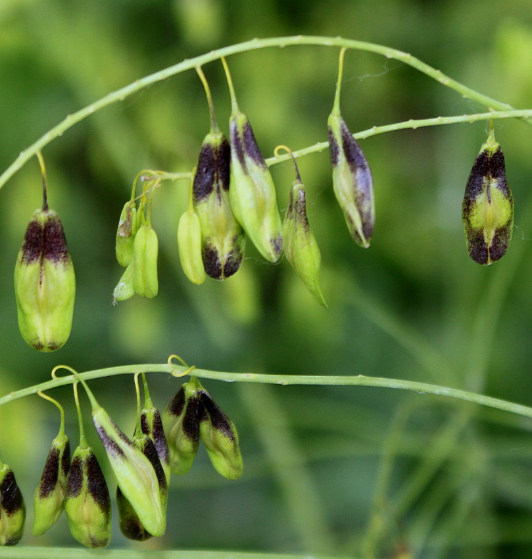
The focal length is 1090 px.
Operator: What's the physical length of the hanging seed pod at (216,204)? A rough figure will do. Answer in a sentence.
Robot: Taking its longest dimension, the hanging seed pod at (216,204) measures about 2 cm.
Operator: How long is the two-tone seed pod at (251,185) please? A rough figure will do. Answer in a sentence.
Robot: In the real world, the longest dimension of the two-tone seed pod at (251,185) is about 2 cm.
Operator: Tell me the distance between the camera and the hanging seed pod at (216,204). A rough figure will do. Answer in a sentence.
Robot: In this image, the depth of the hanging seed pod at (216,204) is roughly 11 cm.
